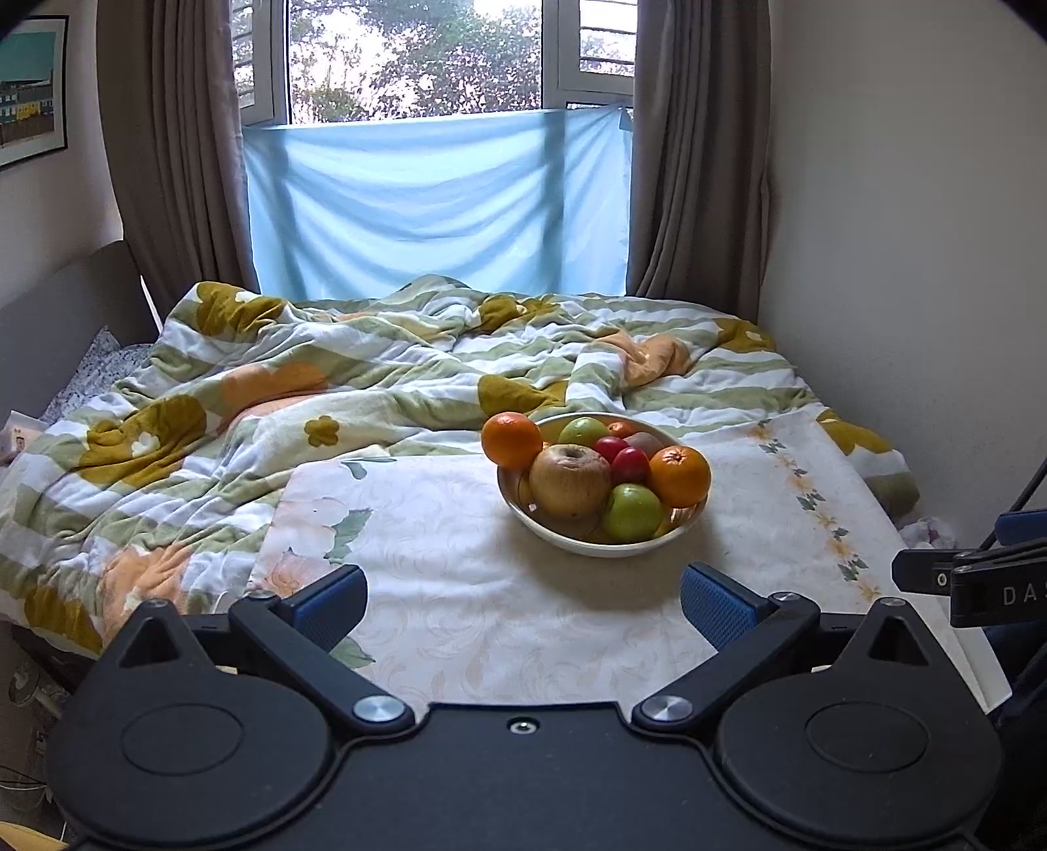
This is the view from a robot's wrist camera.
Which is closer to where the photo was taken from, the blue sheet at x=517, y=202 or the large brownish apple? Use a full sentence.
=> In the depth comparison of the blue sheet and the large brownish apple, the closer one is the large brownish apple.
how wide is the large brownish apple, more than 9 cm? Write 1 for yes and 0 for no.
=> 0
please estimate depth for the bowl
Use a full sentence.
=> The camera sees the bowl at a depth of 41.6 cm.
